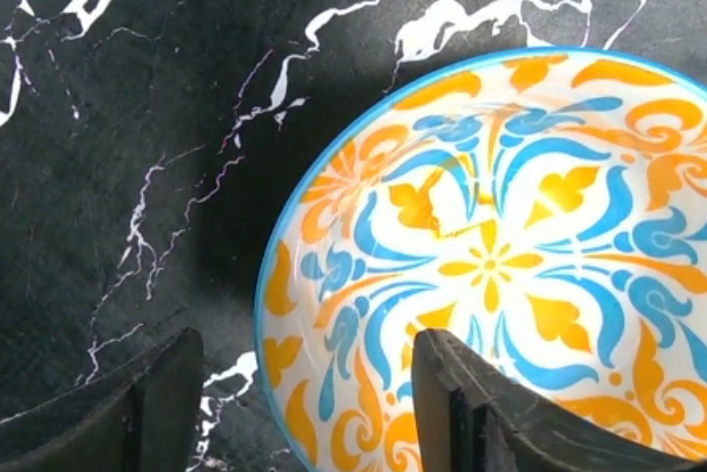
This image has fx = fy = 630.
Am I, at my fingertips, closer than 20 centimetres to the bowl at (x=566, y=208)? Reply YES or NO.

YES

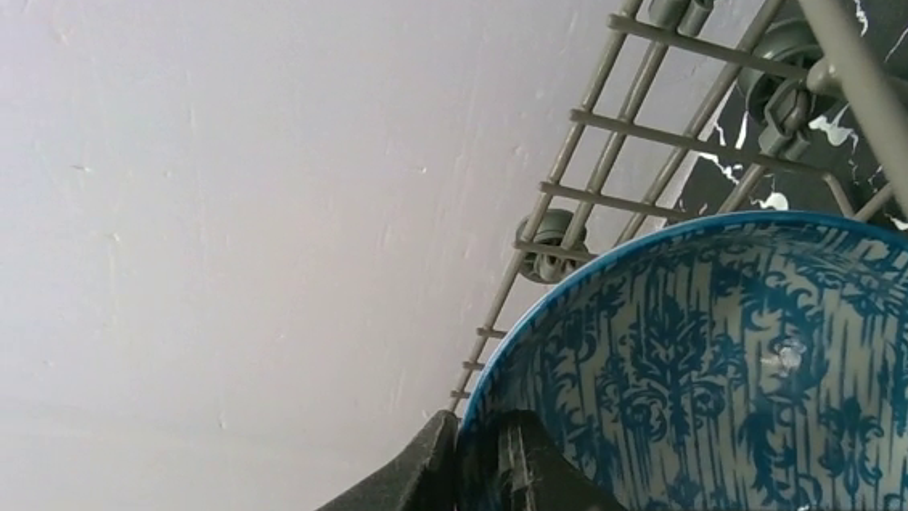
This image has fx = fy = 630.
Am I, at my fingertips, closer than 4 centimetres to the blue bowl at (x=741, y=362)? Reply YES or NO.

NO

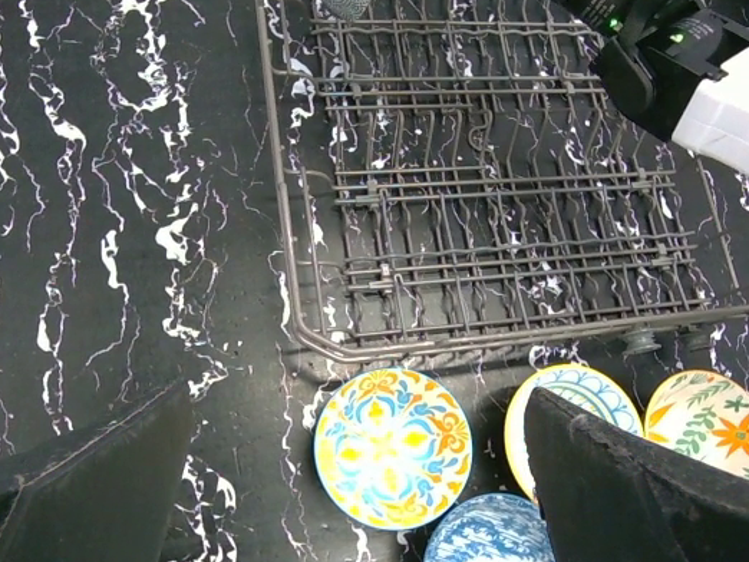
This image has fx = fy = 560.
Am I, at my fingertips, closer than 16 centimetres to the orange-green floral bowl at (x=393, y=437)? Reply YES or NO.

NO

